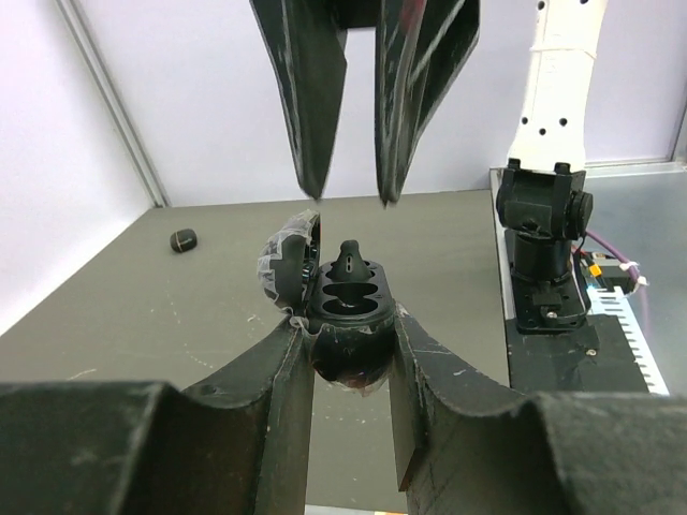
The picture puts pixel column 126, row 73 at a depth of 81.1 centimetres.
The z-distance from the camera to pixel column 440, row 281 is 54.5 centimetres.
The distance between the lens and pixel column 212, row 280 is 63.9 centimetres.
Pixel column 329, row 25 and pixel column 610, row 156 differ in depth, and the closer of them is pixel column 329, row 25.
